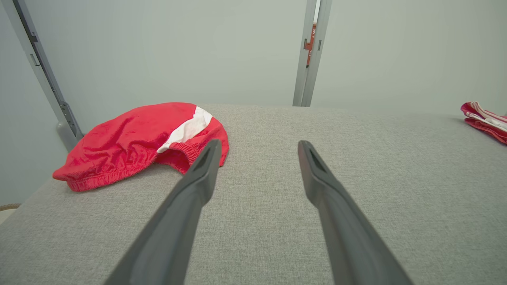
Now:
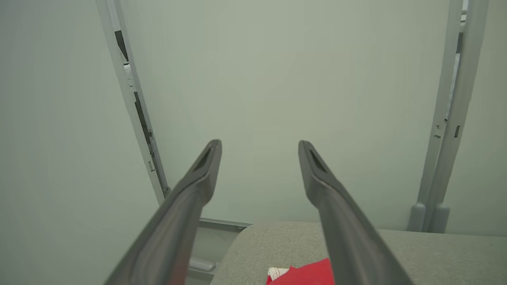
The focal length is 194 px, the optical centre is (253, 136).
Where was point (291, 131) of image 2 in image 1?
[190, 37]
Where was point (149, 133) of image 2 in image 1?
[34, 37]
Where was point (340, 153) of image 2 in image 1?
[233, 61]
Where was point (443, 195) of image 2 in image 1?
[308, 98]
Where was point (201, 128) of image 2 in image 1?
[97, 32]
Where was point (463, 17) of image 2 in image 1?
out of view
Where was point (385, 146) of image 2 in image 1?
[267, 55]
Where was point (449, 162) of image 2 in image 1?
[312, 70]
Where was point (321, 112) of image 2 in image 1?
[215, 19]
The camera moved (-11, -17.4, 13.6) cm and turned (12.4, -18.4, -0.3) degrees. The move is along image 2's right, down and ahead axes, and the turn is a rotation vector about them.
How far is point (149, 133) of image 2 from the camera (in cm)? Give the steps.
In image 1: (34, 37)
Lens distortion: too large to triangulate
Depth: about 80.7 cm
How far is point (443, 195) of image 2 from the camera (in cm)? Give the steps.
In image 1: (308, 98)
Lens distortion: too large to triangulate
Depth: about 56.9 cm
